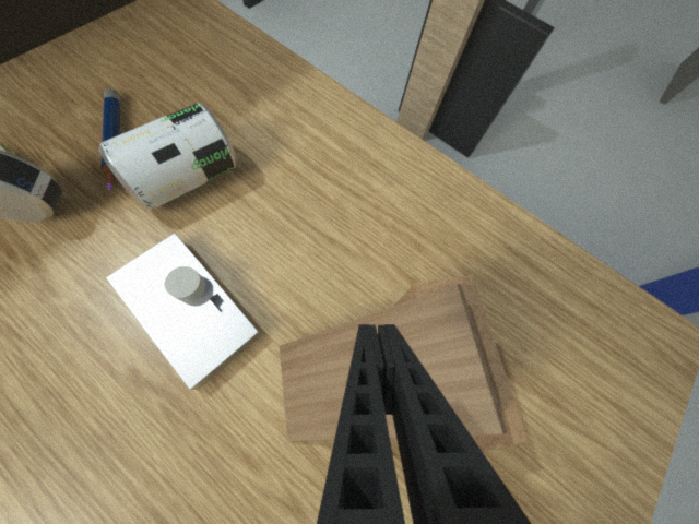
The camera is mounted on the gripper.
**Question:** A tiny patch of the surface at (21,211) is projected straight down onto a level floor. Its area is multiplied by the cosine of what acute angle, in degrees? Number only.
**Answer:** 90

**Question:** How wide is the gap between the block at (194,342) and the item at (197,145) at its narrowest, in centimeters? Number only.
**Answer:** 3.8

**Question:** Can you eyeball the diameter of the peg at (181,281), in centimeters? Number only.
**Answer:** 3.1

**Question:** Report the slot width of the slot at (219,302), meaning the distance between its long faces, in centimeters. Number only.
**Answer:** 1.0

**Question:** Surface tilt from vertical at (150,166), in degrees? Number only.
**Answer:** 47

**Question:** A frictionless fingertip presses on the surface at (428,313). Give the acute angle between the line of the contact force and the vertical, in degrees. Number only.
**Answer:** 49

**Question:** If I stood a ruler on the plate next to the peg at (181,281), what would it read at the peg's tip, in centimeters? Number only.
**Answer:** 1.7

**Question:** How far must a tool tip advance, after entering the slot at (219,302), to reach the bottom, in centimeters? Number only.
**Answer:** 1.3

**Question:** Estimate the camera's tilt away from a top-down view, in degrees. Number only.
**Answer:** 23

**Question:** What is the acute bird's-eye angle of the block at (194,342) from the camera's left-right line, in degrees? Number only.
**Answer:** 46

